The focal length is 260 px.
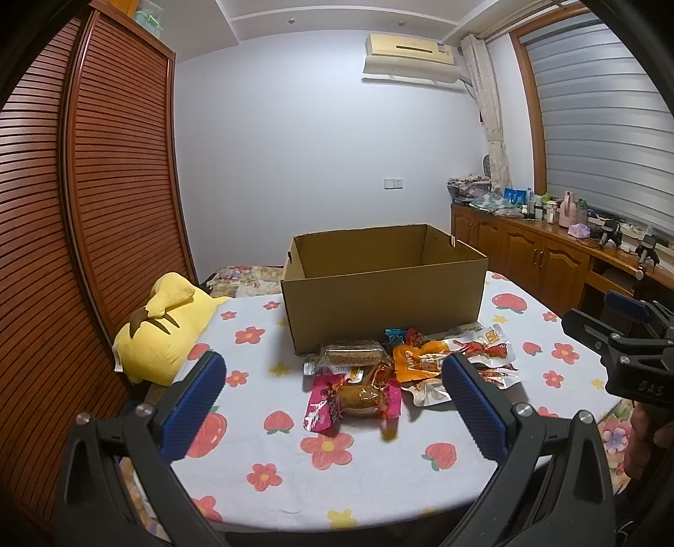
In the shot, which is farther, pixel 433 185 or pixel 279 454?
pixel 433 185

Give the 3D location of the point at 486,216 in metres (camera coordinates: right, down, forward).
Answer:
(1.185, -0.486, 1.729)

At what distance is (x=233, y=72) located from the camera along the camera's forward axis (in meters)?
1.607

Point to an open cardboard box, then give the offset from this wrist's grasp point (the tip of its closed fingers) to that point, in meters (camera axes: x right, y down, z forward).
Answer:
(386, 290), offset (0.069, -0.020, 0.214)

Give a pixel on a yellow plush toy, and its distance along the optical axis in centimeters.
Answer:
(162, 330), 54.7 centimeters

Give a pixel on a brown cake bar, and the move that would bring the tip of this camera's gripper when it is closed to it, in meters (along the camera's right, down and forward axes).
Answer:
[351, 356], offset (0.023, 0.066, 0.196)

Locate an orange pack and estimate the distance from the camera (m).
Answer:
[416,359], 0.312 m

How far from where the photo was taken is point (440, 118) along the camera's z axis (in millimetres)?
1931

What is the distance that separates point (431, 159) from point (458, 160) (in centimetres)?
29.6

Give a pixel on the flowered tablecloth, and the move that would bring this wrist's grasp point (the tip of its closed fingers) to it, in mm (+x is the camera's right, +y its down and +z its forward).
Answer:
(291,458), offset (-45, 150, 86)

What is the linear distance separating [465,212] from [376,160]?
35.88 inches

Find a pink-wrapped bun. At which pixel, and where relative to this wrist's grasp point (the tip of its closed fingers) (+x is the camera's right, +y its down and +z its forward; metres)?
(354, 399), offset (0.021, 0.094, 0.125)

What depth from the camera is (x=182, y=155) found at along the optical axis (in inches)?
72.69

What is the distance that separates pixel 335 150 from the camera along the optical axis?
2006mm

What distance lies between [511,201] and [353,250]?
6.223 feet

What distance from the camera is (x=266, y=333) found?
0.437m

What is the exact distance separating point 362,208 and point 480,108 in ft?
4.898

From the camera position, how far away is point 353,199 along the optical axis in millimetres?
2188

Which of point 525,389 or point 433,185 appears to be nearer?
point 525,389

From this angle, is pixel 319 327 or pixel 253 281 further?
pixel 253 281

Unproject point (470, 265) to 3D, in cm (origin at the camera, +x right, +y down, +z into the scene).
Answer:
(19.9, -2.0, 34.3)

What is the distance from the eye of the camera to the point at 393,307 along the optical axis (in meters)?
0.358

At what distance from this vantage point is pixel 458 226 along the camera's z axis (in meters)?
2.207
